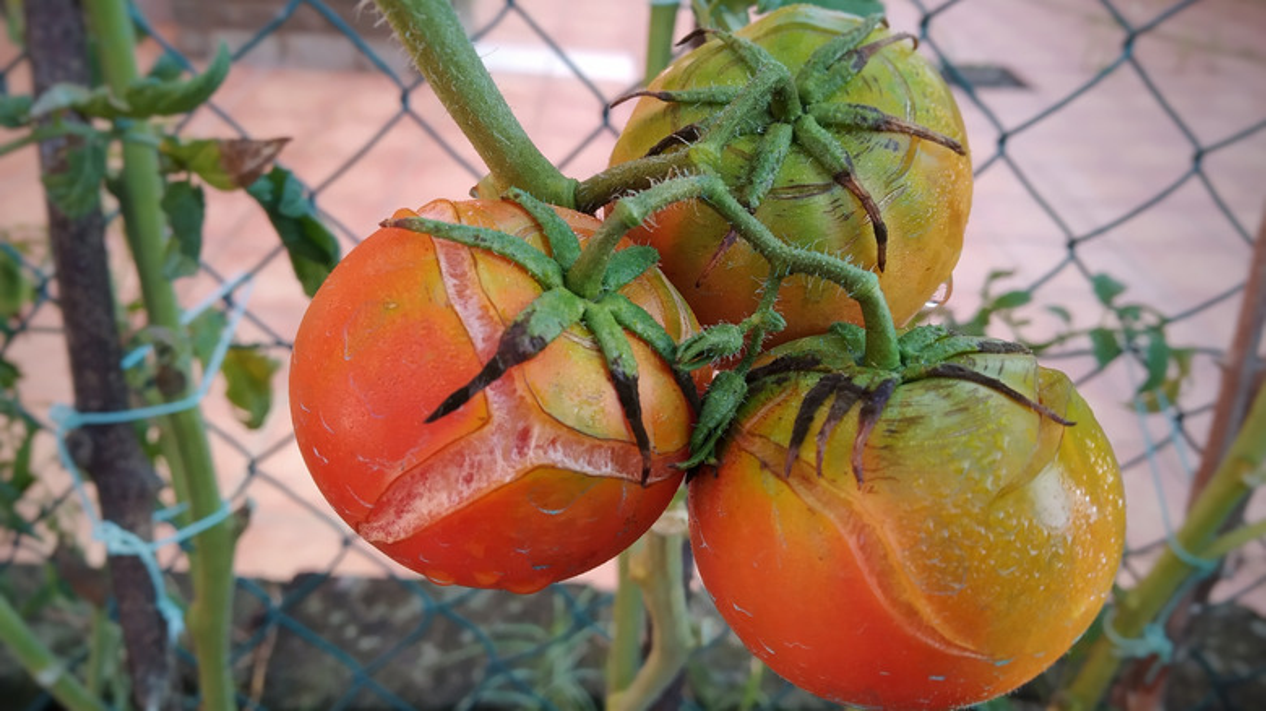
Prompt: Distance of the cracked red tomato at pixel (x=502, y=442) from camera < 7.5 inches?
Response: no

Prompt: I'd like the distance from the camera to the point at (x=1075, y=487). No need to be exact. Say it as you would aloud.
Response: ten inches

Prompt: The green calyx at pixel (x=851, y=385) — depth? No need to be exact. Say it as you would aloud.
Response: ten inches

Prompt: is the point at (x=1075, y=478) closer than 4 inches to the camera
Response: no

Prompt: What's the z-distance of the hairy green stem at pixel (x=755, y=241) from the camera? No need to be exact. Say it as you would aloud.
Response: ten inches

Prompt: Could you work out the distance between the cracked red tomato at pixel (x=502, y=442) and the hairy green stem at pixel (x=755, y=241)? No need to be exact. Say it as you would aloud.
Response: two inches

